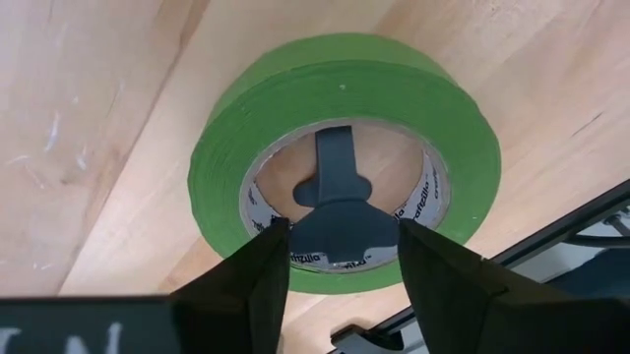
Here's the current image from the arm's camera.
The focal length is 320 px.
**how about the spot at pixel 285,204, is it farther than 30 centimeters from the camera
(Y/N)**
N

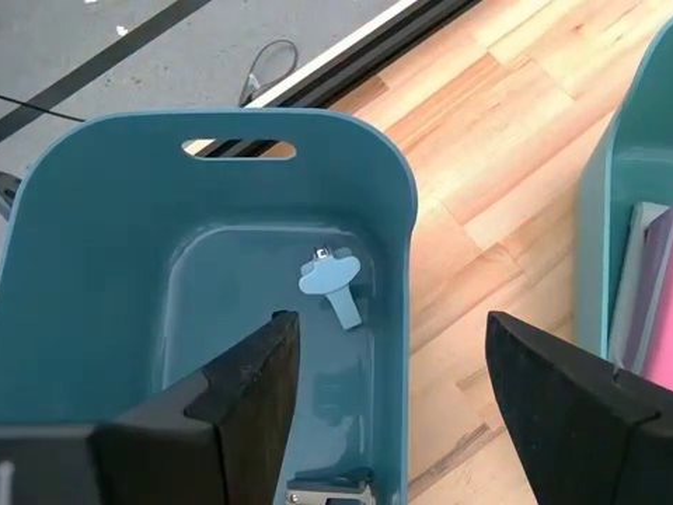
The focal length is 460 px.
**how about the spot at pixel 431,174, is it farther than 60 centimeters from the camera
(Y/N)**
N

